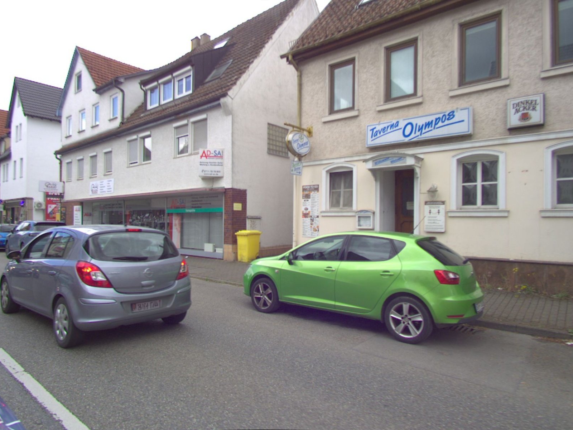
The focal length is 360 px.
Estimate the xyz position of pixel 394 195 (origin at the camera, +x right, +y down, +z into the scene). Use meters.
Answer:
(3.00, -0.53, 10.14)

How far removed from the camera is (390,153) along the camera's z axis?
8646 millimetres

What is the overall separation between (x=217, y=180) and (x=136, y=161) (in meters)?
6.71

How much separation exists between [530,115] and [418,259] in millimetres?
4751

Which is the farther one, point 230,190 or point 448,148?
point 230,190

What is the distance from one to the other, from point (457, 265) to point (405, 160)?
4199mm

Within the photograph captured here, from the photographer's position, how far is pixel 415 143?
881 cm

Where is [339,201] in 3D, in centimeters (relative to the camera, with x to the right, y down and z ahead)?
(149, -37, 1019)

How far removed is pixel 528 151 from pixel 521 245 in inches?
72.5

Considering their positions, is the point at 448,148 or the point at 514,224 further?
the point at 448,148

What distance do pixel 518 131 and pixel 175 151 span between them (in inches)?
479

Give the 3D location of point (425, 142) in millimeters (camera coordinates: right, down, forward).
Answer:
(3281, -1670, 8673)

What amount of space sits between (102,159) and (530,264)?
19716 millimetres

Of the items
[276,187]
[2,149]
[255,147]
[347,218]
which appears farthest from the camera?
[2,149]

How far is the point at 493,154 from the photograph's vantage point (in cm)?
798

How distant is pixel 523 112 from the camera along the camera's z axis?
24.3 feet

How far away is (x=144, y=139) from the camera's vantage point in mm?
17095

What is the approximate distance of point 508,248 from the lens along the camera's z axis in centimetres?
762

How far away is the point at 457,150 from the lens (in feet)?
26.9

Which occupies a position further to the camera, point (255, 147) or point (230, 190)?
point (255, 147)

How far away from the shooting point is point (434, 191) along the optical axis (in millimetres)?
8374

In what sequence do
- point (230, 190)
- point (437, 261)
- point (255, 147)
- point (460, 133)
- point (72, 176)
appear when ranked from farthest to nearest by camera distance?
1. point (72, 176)
2. point (255, 147)
3. point (230, 190)
4. point (460, 133)
5. point (437, 261)

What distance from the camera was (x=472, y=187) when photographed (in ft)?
27.0
